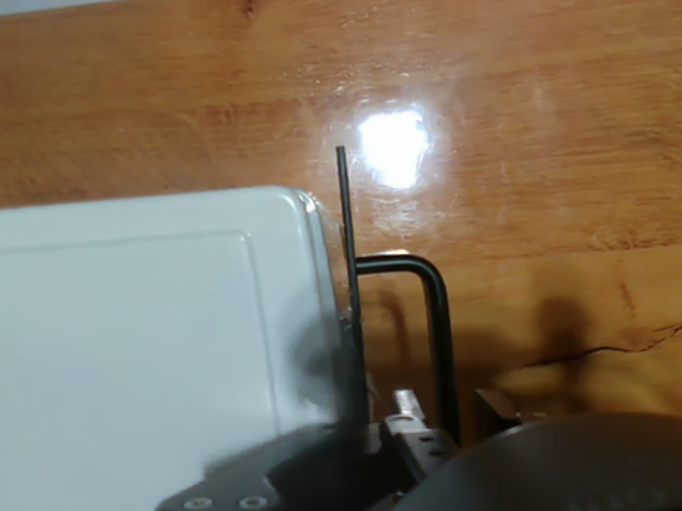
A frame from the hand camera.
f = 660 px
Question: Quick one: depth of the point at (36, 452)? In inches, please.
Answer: 6.6in

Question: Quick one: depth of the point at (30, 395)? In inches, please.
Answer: 6.6in

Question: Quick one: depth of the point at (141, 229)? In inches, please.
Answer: 6.6in

